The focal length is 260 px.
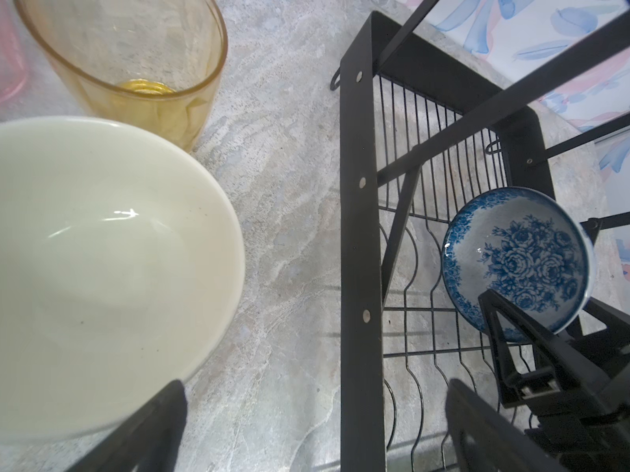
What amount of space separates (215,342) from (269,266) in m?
0.111

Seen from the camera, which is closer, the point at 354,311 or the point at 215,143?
the point at 354,311

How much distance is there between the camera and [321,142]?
10.71 inches

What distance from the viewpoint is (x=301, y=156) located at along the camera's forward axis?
0.258 meters

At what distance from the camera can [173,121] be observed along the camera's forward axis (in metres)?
0.141

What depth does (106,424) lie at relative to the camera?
91mm

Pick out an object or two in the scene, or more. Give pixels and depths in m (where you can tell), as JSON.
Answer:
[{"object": "amber tumbler", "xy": [128, 61]}, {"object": "white bowl", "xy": [66, 266]}, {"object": "blue-patterned bowl", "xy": [517, 253], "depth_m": 0.234}]

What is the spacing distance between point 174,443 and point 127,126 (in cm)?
11.6

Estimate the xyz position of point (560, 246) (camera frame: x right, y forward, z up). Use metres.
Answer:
(0.192, 0.206, -0.008)

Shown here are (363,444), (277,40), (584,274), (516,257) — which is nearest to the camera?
(363,444)

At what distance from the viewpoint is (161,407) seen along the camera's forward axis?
79mm

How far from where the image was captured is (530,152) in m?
0.355

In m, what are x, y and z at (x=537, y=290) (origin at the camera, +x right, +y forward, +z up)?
(0.186, 0.219, -0.043)

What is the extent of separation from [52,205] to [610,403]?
0.987 feet

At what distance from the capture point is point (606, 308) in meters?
0.200

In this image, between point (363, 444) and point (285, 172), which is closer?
point (363, 444)

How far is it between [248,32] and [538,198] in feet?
0.964

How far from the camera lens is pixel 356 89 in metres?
0.238
